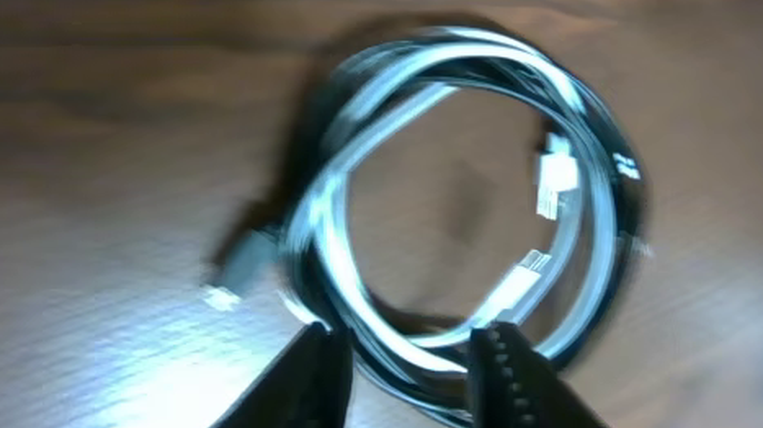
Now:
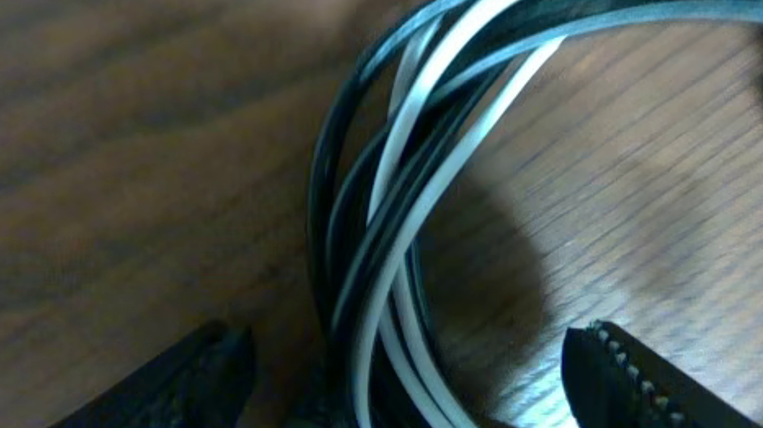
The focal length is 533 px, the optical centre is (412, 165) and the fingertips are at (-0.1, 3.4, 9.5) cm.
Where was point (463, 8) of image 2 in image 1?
[414, 52]
